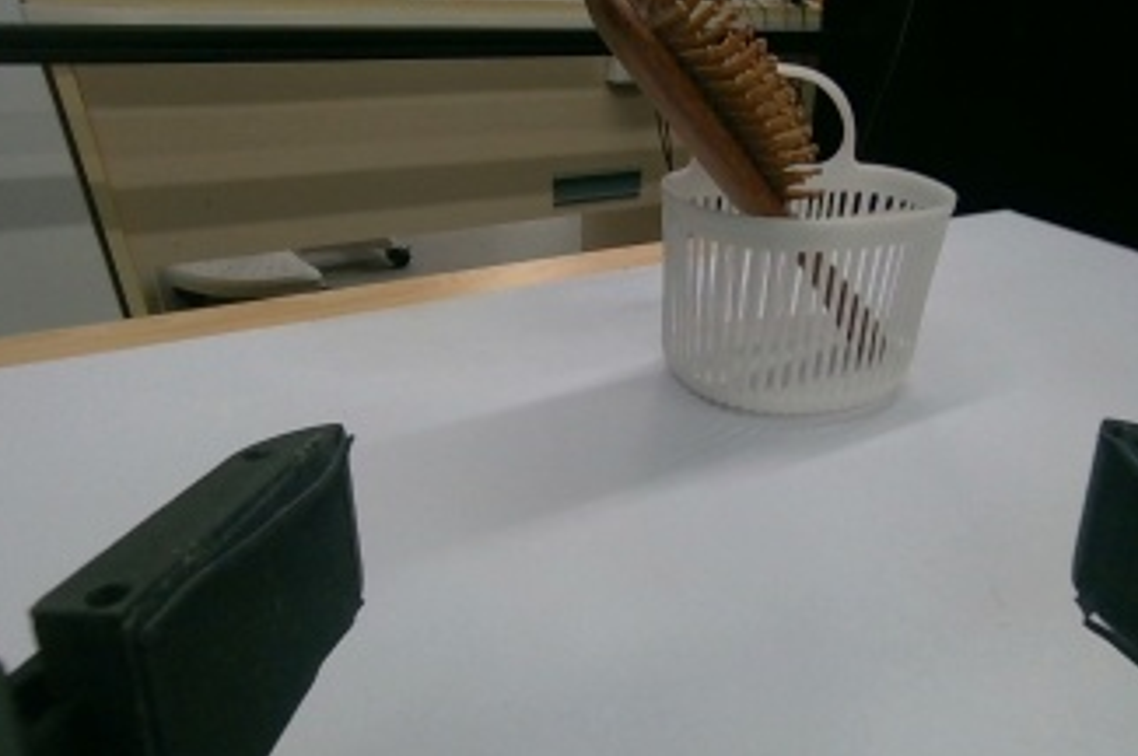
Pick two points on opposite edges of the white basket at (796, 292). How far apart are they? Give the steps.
Physical size ≈ 12.4 cm
Edge pixels: (664, 208), (931, 283)
Size in the image = √((931 − 664)² + (283 − 208)²) = 277 px
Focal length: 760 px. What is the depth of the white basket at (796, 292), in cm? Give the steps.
Depth = focal length × physical size ÷ size in the image = 760 × 12.4 ÷ 277 = 34.0 cm
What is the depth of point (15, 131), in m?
1.09
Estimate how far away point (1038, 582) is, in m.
0.26
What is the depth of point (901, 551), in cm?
26.8
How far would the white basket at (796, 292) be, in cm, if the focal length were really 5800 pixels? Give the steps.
Depth = focal length × physical size ÷ size in the image = 5800 × 12.4 ÷ 277 = 259.6 cm
